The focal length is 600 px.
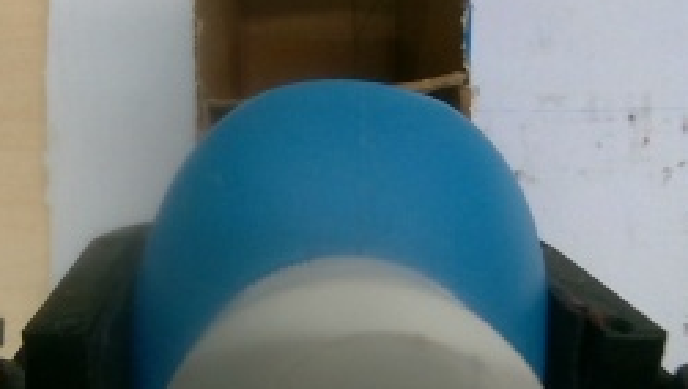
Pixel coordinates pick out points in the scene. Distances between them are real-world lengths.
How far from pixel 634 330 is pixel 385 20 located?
32.5 cm

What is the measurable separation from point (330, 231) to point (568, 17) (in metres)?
0.362

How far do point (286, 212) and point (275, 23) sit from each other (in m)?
0.323

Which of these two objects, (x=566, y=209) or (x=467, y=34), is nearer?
(x=467, y=34)

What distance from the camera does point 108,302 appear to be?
75 millimetres

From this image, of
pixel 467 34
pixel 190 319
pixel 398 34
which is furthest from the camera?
pixel 398 34

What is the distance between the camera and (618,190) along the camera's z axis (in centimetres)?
39.0

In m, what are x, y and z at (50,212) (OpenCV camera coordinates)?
(-0.206, 0.012, 0.394)

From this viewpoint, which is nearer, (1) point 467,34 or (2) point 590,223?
(1) point 467,34

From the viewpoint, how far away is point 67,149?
0.385 meters

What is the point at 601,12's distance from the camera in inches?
15.37

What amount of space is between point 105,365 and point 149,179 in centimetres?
33.5

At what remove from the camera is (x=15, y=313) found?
15.64 inches

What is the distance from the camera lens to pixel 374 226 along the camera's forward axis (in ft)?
0.243

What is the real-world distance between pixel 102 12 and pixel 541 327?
1.224 feet

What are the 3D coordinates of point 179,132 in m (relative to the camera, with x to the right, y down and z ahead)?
(-0.110, -0.041, 0.389)

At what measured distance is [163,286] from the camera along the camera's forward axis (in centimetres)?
7.8

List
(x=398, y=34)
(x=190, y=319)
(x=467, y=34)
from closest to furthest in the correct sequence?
(x=190, y=319)
(x=467, y=34)
(x=398, y=34)

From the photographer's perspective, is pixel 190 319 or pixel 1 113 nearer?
pixel 190 319

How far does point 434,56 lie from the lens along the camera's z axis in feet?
0.872

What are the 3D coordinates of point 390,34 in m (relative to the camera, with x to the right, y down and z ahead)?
(0.027, -0.098, 0.380)

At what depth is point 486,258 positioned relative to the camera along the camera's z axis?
0.263 feet

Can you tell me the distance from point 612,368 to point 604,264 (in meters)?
0.338
